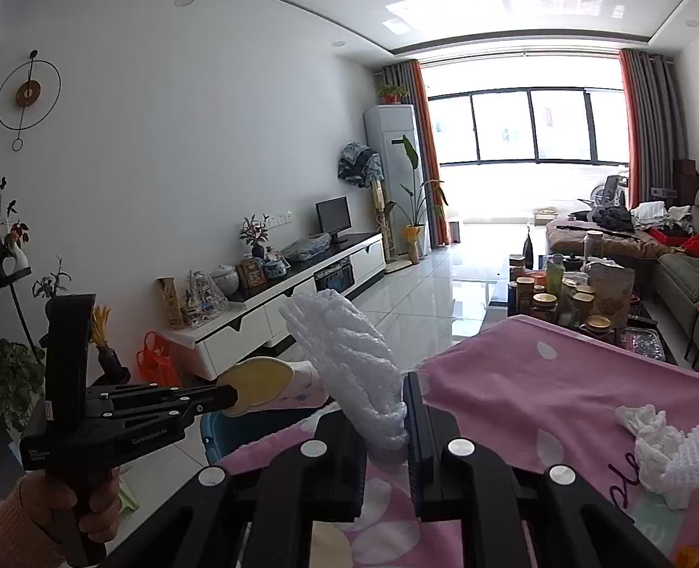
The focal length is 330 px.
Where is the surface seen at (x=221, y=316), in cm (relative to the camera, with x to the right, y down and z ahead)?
(-69.7, 16.9, 170.1)

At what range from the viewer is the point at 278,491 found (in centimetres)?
6.2

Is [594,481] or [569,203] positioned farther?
[569,203]

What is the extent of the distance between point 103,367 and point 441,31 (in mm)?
3658

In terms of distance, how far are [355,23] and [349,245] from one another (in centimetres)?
199.7

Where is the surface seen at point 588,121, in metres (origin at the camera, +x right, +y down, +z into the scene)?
(3.251, -2.381, 3.320)

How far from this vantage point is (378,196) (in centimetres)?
315.9

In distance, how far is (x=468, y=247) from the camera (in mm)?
3610

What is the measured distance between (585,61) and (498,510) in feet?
15.501

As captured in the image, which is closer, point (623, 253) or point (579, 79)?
point (623, 253)

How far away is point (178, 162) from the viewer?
5.528ft

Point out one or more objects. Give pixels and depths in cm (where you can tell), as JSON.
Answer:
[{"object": "sofa", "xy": [693, 279]}, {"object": "cup", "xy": [268, 382]}, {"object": "bin", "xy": [220, 436], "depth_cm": 42.3}, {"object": "white foam fruit net", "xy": [349, 358]}]

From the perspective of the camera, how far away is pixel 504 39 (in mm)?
2332

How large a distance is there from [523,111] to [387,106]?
2.309 metres

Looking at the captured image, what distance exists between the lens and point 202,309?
1.690 m

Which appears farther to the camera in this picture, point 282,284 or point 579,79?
point 579,79

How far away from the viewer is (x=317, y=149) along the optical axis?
2735 mm

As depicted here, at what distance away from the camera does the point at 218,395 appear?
23.4 centimetres
